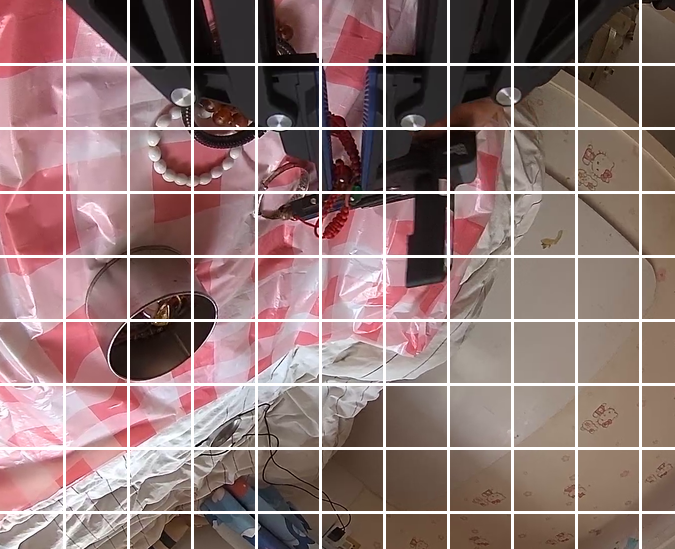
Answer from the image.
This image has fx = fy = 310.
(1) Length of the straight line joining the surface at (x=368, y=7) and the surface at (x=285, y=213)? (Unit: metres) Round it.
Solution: 0.20
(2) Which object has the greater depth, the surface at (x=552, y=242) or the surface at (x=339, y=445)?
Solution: surface at (x=339, y=445)
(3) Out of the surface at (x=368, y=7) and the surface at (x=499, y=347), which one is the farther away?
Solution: surface at (x=499, y=347)
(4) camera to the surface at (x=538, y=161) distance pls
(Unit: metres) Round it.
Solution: 0.46
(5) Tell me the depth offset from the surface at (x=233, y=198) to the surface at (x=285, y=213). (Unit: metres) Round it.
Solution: 0.06
